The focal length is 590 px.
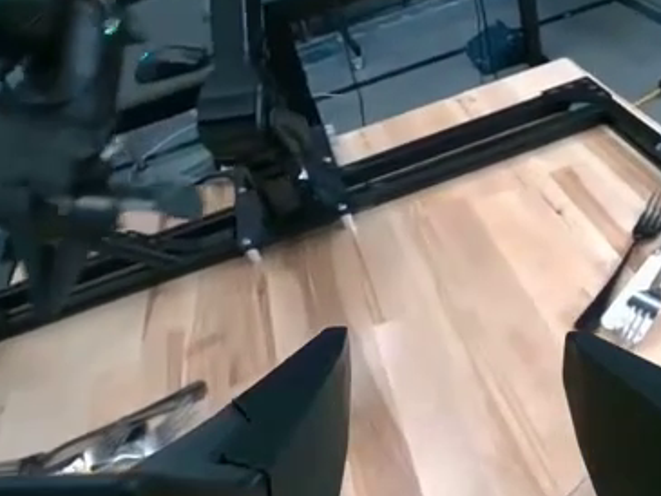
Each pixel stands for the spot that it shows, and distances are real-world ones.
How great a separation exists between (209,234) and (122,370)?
0.580 feet

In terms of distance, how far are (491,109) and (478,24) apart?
2.636 meters

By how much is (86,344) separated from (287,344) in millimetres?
226

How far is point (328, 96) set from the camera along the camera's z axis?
2.920m

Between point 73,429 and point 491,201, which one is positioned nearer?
point 73,429

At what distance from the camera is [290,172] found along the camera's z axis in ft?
2.045

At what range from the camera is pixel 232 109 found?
1.816 feet

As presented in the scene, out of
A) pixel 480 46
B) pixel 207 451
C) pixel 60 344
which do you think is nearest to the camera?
pixel 207 451

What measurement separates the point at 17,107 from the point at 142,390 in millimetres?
282

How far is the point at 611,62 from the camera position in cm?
239.9

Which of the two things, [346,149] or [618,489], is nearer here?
[618,489]

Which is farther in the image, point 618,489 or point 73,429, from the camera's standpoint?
point 73,429

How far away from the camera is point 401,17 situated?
135.42 inches

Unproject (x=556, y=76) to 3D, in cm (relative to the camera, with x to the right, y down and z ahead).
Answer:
(28.9, -22.0, 71.7)

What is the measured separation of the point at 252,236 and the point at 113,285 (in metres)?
0.164

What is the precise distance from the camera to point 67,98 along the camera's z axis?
1.172 ft

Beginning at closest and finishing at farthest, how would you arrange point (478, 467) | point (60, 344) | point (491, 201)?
point (478, 467)
point (491, 201)
point (60, 344)

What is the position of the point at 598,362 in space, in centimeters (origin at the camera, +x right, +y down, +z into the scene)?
(4.1, 1.8, 8.5)

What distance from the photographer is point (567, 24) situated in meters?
2.810

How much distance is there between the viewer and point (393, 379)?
0.462 meters

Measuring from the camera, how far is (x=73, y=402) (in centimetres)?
56.7

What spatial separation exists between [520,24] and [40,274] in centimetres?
282.4

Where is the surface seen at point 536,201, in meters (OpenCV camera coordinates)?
(0.207, -0.046, 0.565)
